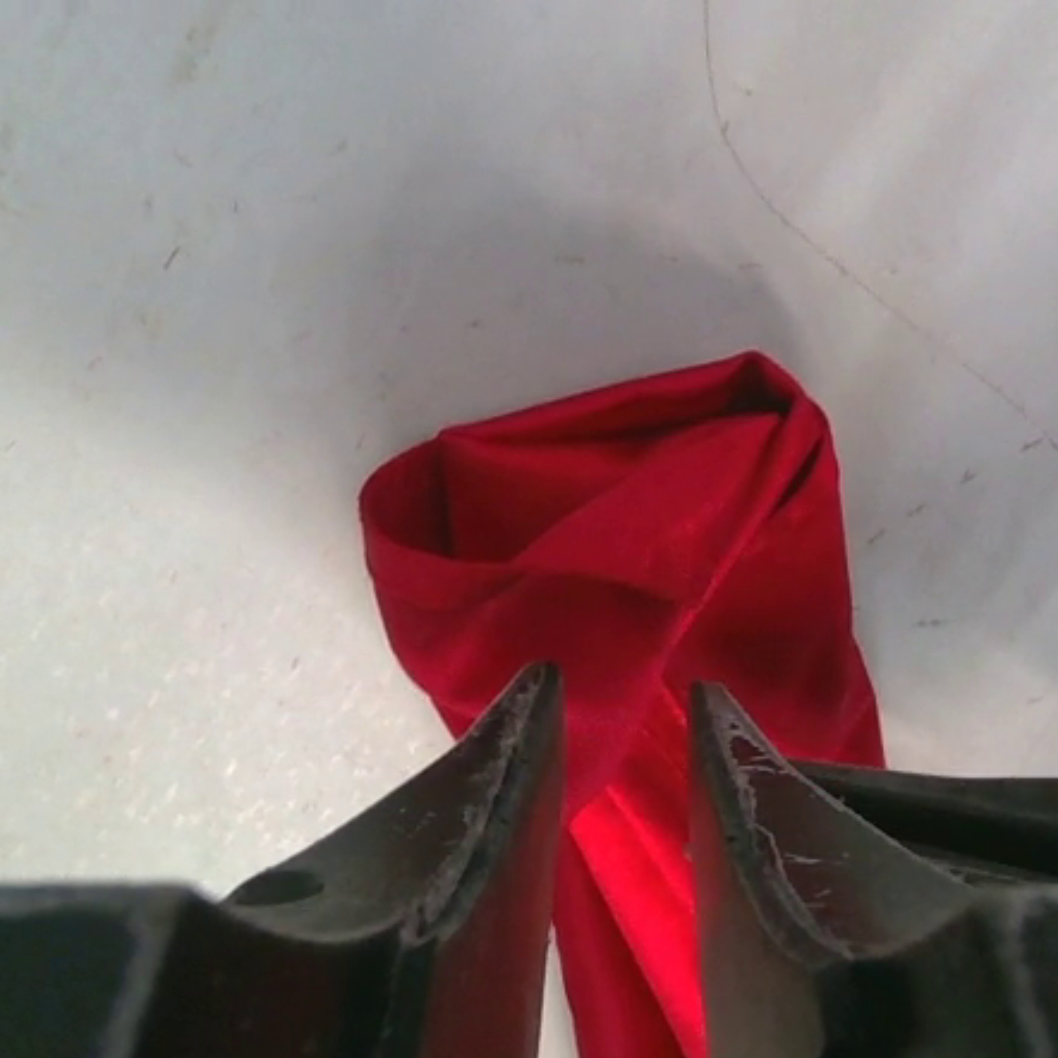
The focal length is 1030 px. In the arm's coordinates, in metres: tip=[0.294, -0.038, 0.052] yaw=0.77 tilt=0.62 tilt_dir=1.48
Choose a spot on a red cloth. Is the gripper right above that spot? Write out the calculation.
Red cloth: at (606, 527)
Where the gripper would land: (567, 646)
Error right in the image ≈ 0.010 m
Error up in the image ≈ 0.015 m
Image right, in the arm's axes = (cos(yaw), sin(yaw)) = (cos(0.77), sin(0.77)) = (0.718, 0.696)
Image up, in the arm's axes = (-sin(yaw), cos(yaw)) = (-0.696, 0.718)
Move = error right × image right + error up × image up = 0.010 × (0.718, 0.696) + 0.015 × (-0.696, 0.718) = (-0.003, 0.018) m
Goal = tip + move = (0.294, -0.038) + (-0.003, 0.018) = (0.291, -0.020) m
Distance to move = √((-0.003)² + 0.018²) = 0.018 m
Lined up (within 0.02 m)? 0.018 < 0.02, so yes
